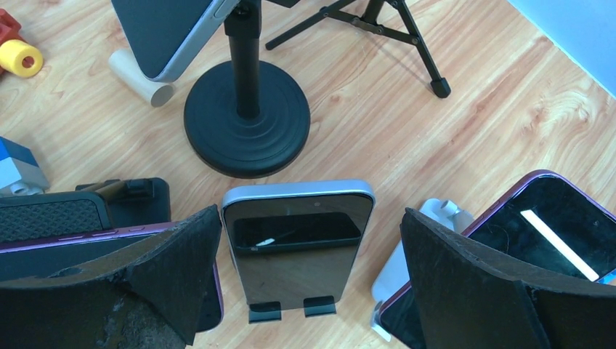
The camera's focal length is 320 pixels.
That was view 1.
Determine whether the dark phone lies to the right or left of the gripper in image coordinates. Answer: Right.
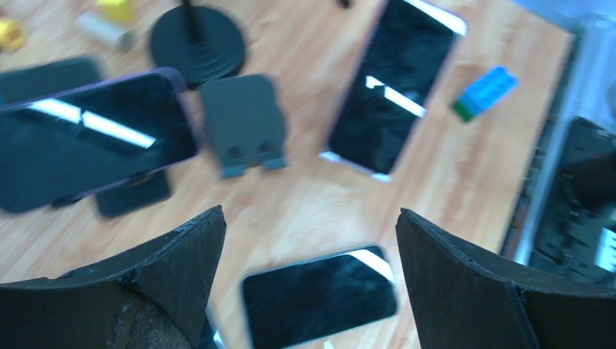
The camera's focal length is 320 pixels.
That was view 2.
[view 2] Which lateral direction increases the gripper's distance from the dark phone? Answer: Right.
